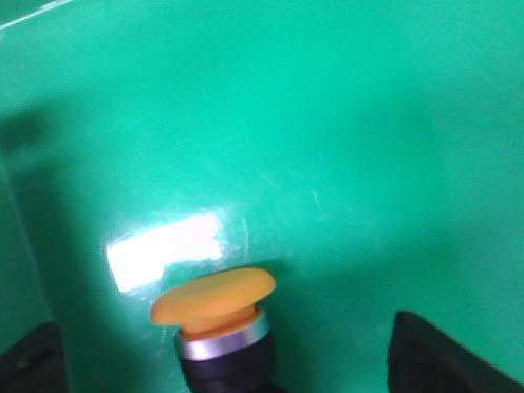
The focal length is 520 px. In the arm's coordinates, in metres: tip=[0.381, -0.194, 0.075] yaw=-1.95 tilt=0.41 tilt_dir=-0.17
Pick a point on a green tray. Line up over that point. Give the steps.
Green tray: at (132, 135)
Where the gripper would land: (246, 333)
Error right in the picture: about -0.040 m
Error up in the picture: about 0.064 m
Picture right, in the arm's axes = (cos(yaw), sin(yaw)) = (cos(-1.95), sin(-1.95)) = (-0.370, -0.929)
Picture up, in the arm's axes = (-sin(yaw), cos(yaw)) = (0.929, -0.370)
Move = error right * picture right + error up * picture up = -0.040 * (-0.370, -0.929) + 0.064 * (0.929, -0.370) = (0.074, 0.013) m
Goal = tip + move = (0.381, -0.194) + (0.074, 0.013) = (0.455, -0.181) m
Length of the move = sqrt(0.074^2 + 0.013^2) = 0.075 m
Already lined up (within 0.02 m)? 0.075 >= 0.02, so no
